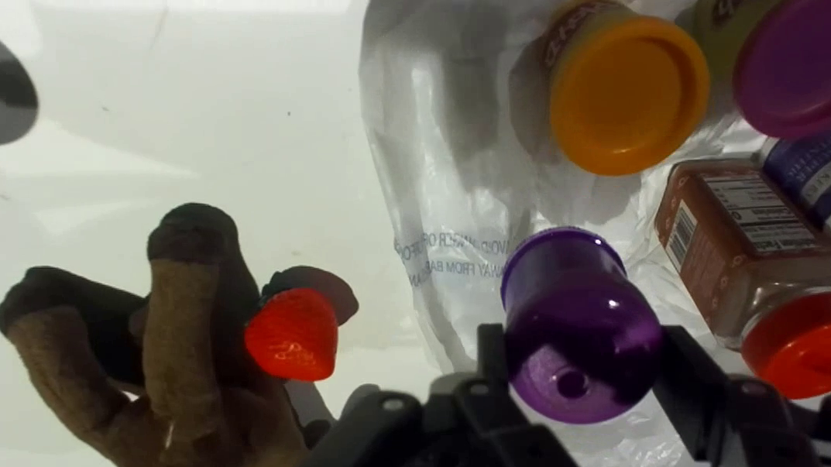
Measured across, the plain purple cup at (574, 299) comes to 0.042 metres.
As for the purple-lidded cup at (818, 66) and the plain purple cup at (574, 299), the farther away is the purple-lidded cup.
The distance from the camera to the orange-lidded cup at (630, 97) is 0.180 metres.
